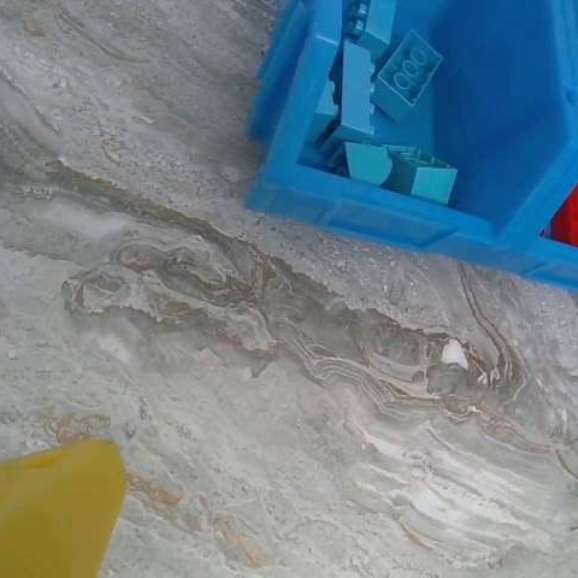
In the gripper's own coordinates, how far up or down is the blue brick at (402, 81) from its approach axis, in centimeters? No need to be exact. 6 cm up.
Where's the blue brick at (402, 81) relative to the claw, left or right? Right.
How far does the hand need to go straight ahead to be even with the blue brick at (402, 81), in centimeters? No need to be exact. 29 cm.
